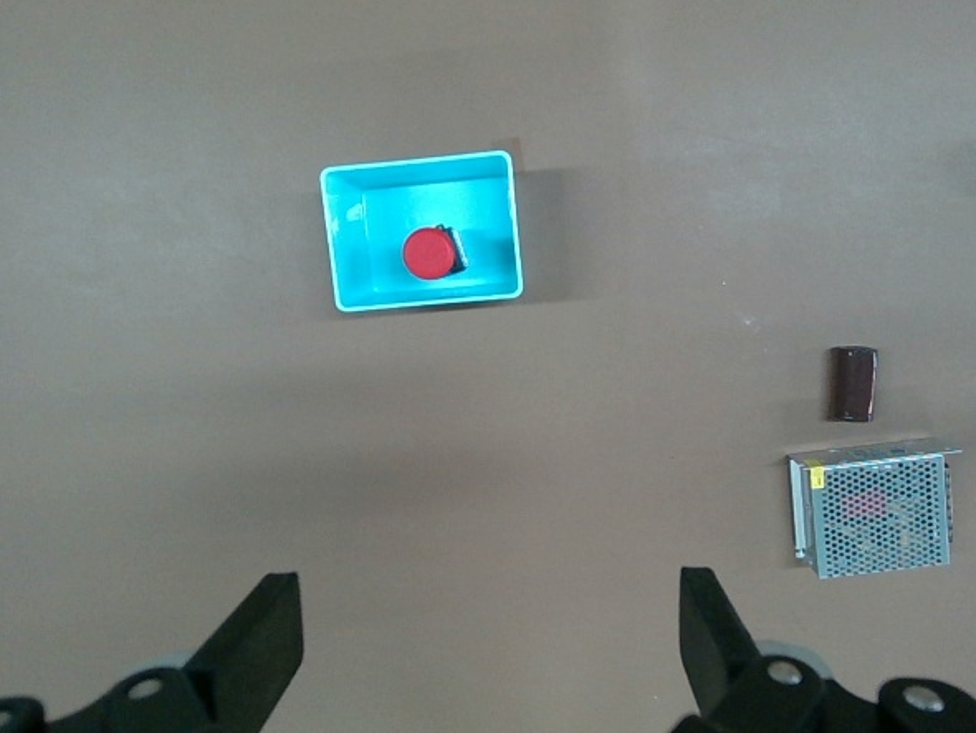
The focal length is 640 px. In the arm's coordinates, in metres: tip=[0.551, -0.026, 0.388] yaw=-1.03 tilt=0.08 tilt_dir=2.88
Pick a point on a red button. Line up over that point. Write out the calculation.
Red button: at (427, 249)
Spot straight below the gripper: (548, 349)
Gap right in the image: about -0.086 m
Gap up in the image: about 0.088 m
Image right, in the arm's axes = (cos(yaw), sin(yaw)) = (cos(-1.03), sin(-1.03)) = (0.515, -0.857)
Image up, in the arm's axes = (-sin(yaw), cos(yaw)) = (0.857, 0.515)
Move = gap right * image right + gap up * image up = -0.086 * (0.515, -0.857) + 0.088 * (0.857, 0.515) = (0.031, 0.119) m
Goal = tip + move = (0.551, -0.026) + (0.031, 0.119) = (0.582, 0.093) m
Length of the move = sqrt(0.031^2 + 0.119^2) = 0.123 m
Lined up before the move (within 0.02 m)? 0.123 >= 0.02, so no
